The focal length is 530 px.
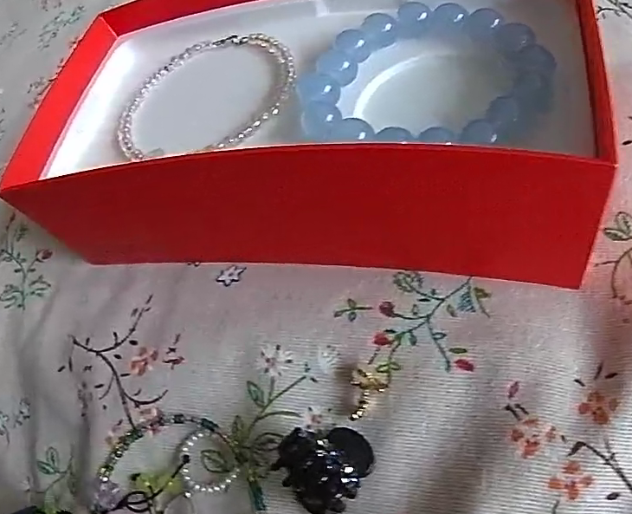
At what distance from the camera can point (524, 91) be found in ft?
0.426

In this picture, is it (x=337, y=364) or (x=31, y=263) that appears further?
(x=31, y=263)

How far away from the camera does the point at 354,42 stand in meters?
0.155

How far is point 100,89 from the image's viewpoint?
19.2 centimetres

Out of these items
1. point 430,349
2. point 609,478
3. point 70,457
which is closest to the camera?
point 609,478

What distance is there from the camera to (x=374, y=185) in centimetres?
12.5

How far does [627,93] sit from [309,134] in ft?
0.388

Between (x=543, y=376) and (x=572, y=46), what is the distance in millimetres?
94

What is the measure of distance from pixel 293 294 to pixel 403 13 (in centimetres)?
9.7

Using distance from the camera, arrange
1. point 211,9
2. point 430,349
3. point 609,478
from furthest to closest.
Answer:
point 211,9 → point 430,349 → point 609,478

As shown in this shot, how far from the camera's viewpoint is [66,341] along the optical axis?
7.37 inches

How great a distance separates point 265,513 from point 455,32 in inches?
6.05

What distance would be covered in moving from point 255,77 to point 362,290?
8.0 centimetres

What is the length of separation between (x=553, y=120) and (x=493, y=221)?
3.1cm

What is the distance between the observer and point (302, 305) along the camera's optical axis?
162mm

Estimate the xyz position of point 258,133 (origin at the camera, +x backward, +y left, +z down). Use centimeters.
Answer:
(-15.9, 1.7, -3.8)

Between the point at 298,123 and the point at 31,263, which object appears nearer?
the point at 298,123

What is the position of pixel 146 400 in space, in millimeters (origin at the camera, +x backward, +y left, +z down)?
(-163, 55, 44)

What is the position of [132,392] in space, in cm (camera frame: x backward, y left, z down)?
(-16.6, 6.2, 4.2)

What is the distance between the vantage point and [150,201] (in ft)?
0.496

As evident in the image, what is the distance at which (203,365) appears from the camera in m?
0.162

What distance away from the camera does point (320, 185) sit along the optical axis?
0.130 meters

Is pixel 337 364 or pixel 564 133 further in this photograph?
pixel 337 364
